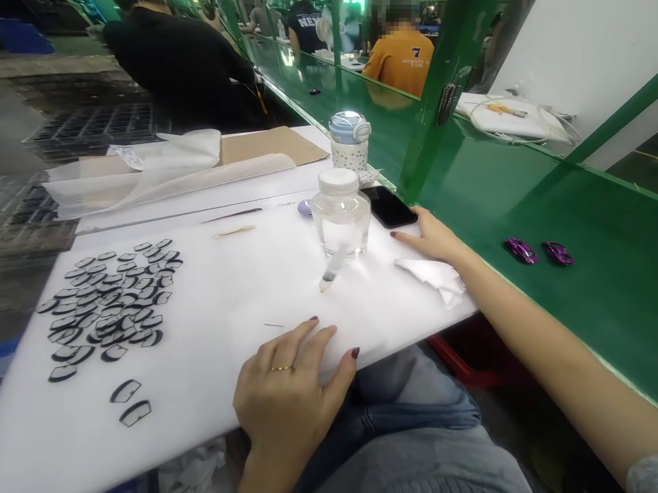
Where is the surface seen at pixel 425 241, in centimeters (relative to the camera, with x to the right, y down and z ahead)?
(15.3, -1.1, 32.4)

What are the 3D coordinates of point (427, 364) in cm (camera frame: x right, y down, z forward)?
(17.8, 28.2, 36.9)

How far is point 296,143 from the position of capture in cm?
65.9

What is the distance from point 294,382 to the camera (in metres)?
0.184

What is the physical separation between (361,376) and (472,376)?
2.123 ft

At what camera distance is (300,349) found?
20.4 cm

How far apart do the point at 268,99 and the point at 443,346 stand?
176.7 cm

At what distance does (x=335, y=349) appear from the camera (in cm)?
23.6

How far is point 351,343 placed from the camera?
241mm

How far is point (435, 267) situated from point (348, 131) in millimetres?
343

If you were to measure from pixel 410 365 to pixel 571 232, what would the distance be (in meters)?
0.981

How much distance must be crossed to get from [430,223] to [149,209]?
0.533 m

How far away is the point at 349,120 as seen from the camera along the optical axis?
15.24 inches

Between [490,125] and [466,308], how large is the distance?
3.034 ft

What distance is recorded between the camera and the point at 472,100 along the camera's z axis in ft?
2.753

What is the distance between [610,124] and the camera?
18.01 inches

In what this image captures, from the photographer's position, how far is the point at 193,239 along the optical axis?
1.367 feet

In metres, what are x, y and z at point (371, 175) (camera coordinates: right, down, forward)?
(0.089, -0.198, 0.442)
